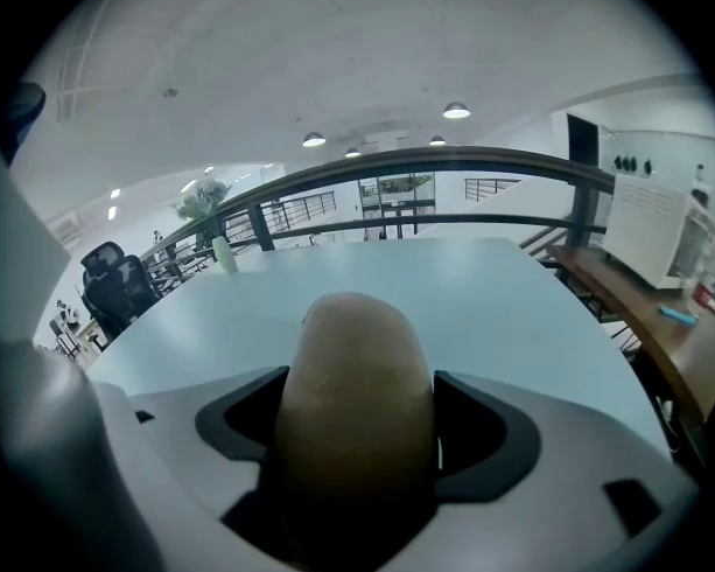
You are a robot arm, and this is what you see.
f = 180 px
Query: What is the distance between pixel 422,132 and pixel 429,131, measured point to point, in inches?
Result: Roughly 8.2 in in a straight line.
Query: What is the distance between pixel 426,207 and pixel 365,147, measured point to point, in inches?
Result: Roughly 115.8 in in a straight line.
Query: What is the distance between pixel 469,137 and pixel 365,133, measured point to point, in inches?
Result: Roughly 119.9 in in a straight line.
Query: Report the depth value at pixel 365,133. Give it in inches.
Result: Maybe 167.9 in.
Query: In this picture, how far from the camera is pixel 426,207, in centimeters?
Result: Looks like 588.1 cm.
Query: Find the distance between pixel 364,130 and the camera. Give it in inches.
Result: Roughly 162.3 in.
